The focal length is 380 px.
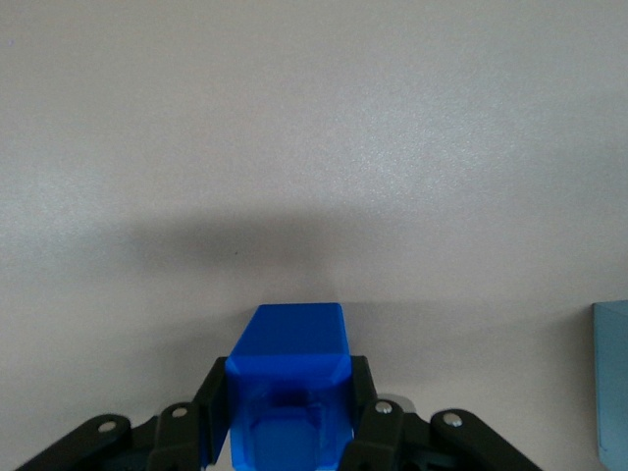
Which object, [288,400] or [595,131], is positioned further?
[595,131]

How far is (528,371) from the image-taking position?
0.677 ft

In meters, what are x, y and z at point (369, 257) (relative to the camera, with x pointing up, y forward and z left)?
(-0.011, 0.201, -0.027)

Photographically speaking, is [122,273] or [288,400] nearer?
[288,400]

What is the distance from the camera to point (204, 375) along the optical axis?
209 mm

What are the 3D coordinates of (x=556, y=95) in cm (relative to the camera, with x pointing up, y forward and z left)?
(7.2, 19.1, -12.2)

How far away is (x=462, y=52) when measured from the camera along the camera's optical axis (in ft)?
0.621

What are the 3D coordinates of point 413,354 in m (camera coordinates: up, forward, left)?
(-0.065, 0.206, -0.052)

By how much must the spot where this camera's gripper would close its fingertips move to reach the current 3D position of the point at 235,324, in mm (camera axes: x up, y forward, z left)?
(5, 51, 36)

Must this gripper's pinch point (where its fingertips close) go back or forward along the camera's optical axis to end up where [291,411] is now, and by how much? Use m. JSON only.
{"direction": "back", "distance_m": 0.030}

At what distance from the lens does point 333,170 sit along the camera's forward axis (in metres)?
0.196

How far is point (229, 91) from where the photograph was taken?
0.631ft

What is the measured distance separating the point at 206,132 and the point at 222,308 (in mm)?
93

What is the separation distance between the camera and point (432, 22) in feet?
0.617

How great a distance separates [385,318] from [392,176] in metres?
0.076

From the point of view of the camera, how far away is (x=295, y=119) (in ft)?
0.635

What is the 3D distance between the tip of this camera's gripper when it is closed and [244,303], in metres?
0.060

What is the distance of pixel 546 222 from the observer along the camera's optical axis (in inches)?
7.80

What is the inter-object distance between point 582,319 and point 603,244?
0.137 ft

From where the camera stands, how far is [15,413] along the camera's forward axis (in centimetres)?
21.2

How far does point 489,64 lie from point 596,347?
16.0cm

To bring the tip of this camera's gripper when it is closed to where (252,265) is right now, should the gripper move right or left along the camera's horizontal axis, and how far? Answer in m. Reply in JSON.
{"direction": "left", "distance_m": 0.025}

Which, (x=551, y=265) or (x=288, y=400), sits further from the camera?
(x=551, y=265)

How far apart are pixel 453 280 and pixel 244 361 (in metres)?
0.121

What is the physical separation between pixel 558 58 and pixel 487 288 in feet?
0.404
